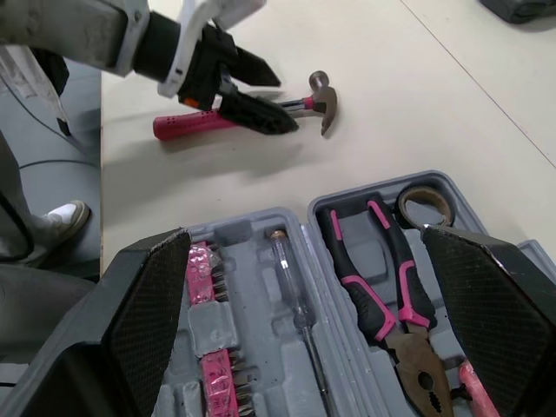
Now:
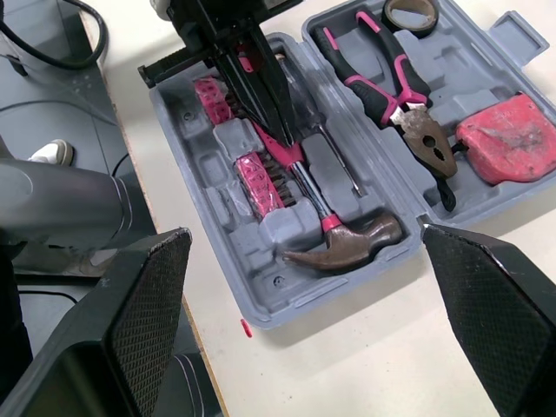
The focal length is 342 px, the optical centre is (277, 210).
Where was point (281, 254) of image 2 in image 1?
out of view
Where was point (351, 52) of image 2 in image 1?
[355, 242]
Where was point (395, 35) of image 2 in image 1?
[405, 234]
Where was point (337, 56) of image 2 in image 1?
[339, 247]
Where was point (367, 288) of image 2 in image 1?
out of view
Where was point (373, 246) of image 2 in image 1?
out of view
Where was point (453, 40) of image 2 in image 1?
hidden
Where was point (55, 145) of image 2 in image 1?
[73, 206]
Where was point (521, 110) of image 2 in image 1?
hidden
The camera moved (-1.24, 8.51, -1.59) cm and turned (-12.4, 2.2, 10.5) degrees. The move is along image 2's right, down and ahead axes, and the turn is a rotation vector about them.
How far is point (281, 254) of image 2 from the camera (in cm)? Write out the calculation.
Match in image 1: out of view, so can't triangulate
Depth ≈ 21.7 cm
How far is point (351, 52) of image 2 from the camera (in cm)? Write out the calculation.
Match in image 1: (355, 242)
Lens distortion: small
Corrected for the turn = (355, 242) rotated by (12.4, -2.2, -10.5) degrees = (340, 155)
Shift in y = 155 - 52 = 103 px
Pixels from centre = 155 - 210 = -55 px
Depth = (focal length × move down - pixels from centre × move ahead) / shift = (342 × 8.51 - (-55) × (-1.59)) / 103 = (2910.42 - 87.45) / 103 = 2822.97 / 103 = 27.4 cm
